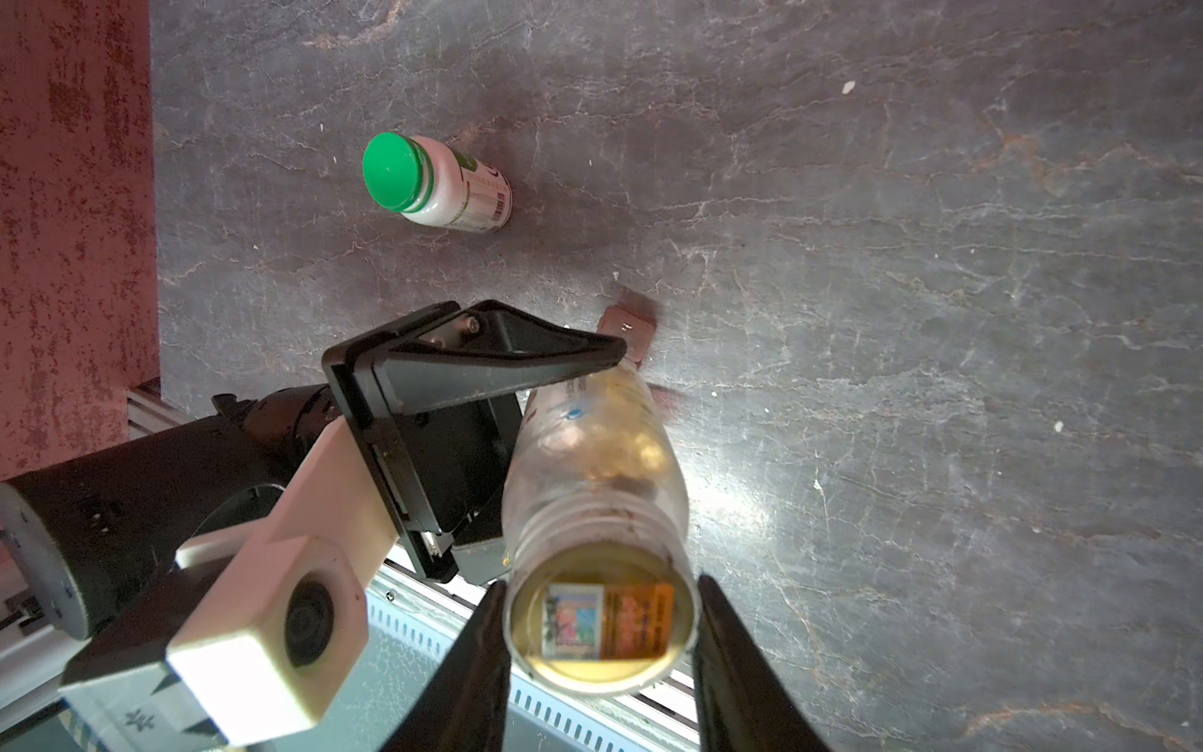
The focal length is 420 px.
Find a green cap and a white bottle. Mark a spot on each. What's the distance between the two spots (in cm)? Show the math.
Green cap: at (395, 158), depth ~ 24.5 cm
White bottle: at (423, 181), depth ~ 25.1 cm
Gap across the image ~ 1.8 cm
Depth gap = 25.1 - 24.5 = 0.6 cm
Total distance = sqrt(gap across the image**2 + depth gap**2) = sqrt(1.8**2 + 0.6**2) = 1.9 cm
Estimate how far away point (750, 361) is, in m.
0.308
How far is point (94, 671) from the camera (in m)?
0.089
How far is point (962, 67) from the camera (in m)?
0.244
